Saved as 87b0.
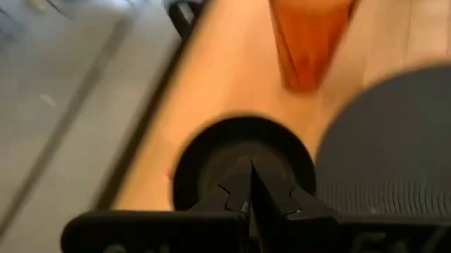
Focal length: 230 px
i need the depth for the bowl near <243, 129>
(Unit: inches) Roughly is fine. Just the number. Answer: 11
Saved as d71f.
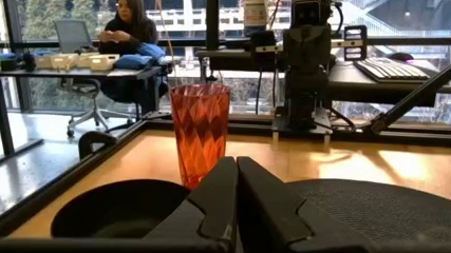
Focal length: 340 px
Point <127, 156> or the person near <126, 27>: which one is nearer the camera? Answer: point <127, 156>
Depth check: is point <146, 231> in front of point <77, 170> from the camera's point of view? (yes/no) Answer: yes
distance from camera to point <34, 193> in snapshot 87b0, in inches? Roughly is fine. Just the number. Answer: 55
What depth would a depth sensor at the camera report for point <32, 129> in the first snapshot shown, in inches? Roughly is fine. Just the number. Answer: 64
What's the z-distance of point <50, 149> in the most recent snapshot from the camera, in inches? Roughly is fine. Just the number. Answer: 118
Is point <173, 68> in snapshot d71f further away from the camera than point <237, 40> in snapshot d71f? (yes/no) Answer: yes
